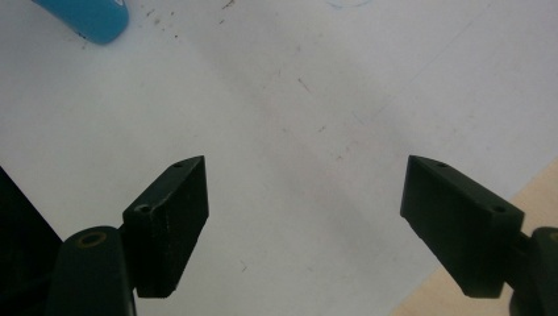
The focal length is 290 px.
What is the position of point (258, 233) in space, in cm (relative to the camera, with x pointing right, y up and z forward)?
(-1.6, -6.2, 23.2)

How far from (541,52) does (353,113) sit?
0.528 feet

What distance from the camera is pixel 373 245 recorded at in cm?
22.8

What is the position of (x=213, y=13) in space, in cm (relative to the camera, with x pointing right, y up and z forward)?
(-5.6, 12.4, 24.6)

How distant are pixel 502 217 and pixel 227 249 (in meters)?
0.200

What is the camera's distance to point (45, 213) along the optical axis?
242 millimetres

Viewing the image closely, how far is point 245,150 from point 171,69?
95 millimetres

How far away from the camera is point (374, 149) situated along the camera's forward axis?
0.233 metres

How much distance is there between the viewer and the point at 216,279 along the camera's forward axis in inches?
9.11

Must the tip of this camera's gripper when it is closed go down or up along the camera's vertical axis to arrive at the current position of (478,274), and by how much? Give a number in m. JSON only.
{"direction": "down", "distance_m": 0.023}

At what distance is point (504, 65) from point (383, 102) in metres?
0.103

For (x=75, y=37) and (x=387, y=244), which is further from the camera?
(x=75, y=37)

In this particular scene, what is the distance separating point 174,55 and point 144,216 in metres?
0.214

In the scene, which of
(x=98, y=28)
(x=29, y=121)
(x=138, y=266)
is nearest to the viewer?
(x=138, y=266)

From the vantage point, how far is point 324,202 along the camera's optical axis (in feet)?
0.759

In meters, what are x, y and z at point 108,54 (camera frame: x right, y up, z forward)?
(-0.148, 0.090, 0.248)

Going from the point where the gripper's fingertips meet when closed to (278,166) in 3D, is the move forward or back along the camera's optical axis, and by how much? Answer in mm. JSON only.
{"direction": "forward", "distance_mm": 123}

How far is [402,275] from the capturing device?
0.225 m

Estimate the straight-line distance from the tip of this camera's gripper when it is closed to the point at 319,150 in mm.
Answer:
125

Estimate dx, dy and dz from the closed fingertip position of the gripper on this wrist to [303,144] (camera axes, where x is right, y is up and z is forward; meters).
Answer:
(0.012, 0.018, 0.123)

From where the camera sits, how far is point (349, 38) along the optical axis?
0.240m

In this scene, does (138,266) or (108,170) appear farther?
(108,170)

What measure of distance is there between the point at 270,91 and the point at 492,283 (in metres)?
0.199

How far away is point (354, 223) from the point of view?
0.752 feet

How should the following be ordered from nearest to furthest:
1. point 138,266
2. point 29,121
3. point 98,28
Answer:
1. point 138,266
2. point 98,28
3. point 29,121

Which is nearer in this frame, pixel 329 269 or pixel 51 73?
pixel 329 269

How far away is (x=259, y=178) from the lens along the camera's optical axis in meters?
0.235
